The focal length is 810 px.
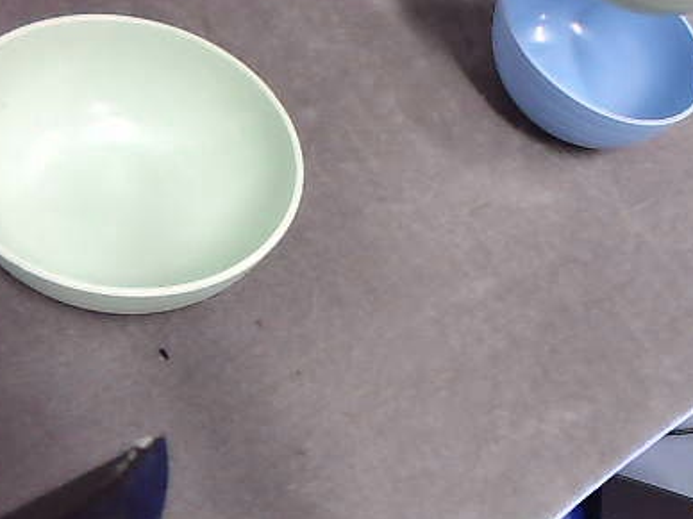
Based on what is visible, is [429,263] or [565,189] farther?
[565,189]

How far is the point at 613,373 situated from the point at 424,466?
123 millimetres

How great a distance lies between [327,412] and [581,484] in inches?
4.98

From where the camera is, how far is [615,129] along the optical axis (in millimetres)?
441

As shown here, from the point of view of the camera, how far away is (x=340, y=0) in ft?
1.629

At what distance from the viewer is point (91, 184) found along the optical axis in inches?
15.06

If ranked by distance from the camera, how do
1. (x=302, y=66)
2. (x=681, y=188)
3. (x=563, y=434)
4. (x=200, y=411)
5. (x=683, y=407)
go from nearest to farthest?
(x=200, y=411) → (x=563, y=434) → (x=683, y=407) → (x=302, y=66) → (x=681, y=188)

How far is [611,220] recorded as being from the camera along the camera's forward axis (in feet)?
1.539

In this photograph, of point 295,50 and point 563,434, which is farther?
point 295,50

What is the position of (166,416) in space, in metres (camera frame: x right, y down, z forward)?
(-0.073, 0.065, 0.340)

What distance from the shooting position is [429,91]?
1.572 feet

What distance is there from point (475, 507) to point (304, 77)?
24.8 cm

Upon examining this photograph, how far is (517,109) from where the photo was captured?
49.4 centimetres

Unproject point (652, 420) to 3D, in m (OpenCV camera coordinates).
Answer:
(0.158, 0.083, 0.403)

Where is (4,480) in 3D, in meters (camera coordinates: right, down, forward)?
(-0.124, 0.082, 0.313)

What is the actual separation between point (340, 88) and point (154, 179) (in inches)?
4.86

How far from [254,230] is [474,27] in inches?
9.25

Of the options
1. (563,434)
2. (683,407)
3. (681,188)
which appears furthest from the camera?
(681,188)

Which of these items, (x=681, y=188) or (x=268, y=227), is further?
(x=681, y=188)

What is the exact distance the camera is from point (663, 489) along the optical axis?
1.253 metres

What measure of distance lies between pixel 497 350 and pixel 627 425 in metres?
0.078

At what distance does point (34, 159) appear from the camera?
0.370m

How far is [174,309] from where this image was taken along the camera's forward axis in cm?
36.6
